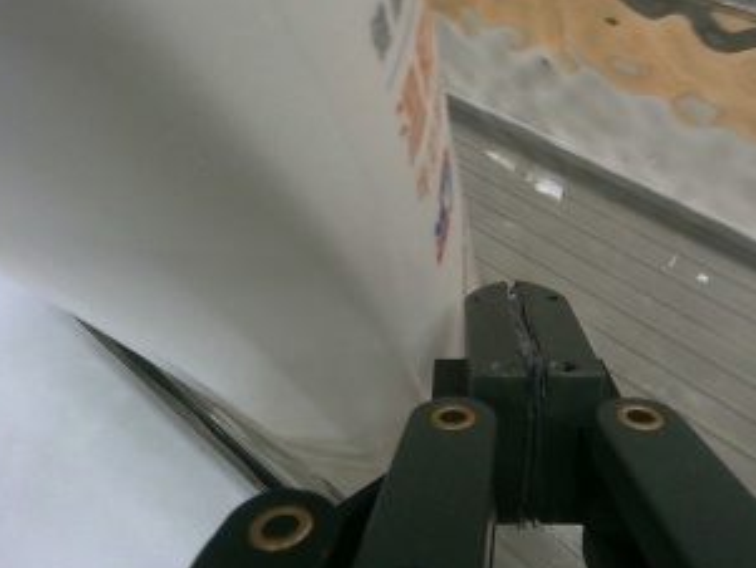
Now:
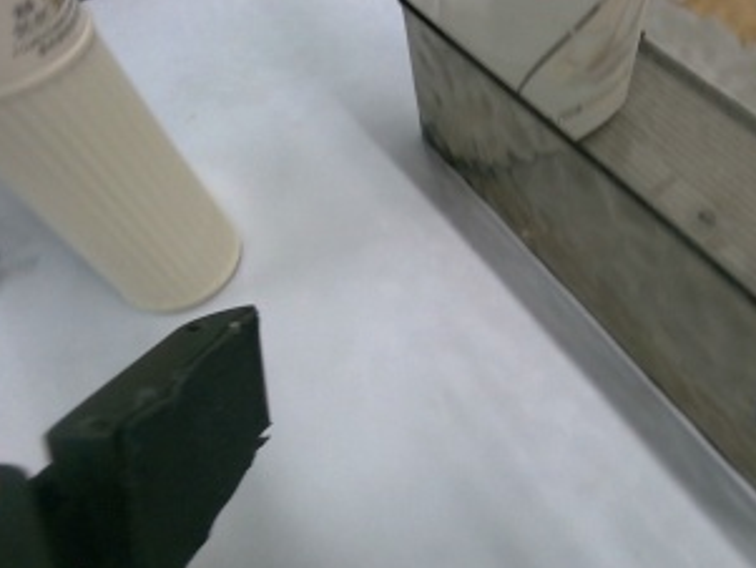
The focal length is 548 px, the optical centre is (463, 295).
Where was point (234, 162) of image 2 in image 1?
out of view
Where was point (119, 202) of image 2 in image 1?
out of view
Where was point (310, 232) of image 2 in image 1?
out of view
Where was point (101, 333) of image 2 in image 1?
out of view
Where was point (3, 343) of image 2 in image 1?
out of view
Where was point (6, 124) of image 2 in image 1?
moved
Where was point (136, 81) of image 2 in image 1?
out of view
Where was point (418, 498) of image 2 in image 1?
out of view
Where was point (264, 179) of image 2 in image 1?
out of view
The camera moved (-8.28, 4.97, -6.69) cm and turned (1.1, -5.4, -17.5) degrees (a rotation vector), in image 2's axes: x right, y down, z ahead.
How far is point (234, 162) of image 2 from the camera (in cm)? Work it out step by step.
In image 1: out of view, so can't triangulate
Depth ≈ 28.0 cm
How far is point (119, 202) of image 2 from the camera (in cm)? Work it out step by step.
In image 1: out of view, so can't triangulate
Depth ≈ 18.4 cm
